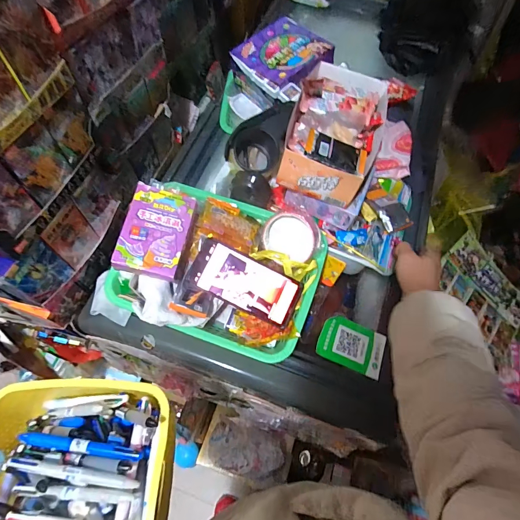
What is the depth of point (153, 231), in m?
0.48
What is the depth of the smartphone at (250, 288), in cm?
51.3
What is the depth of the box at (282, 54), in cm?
69.3
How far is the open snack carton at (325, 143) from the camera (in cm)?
57.3
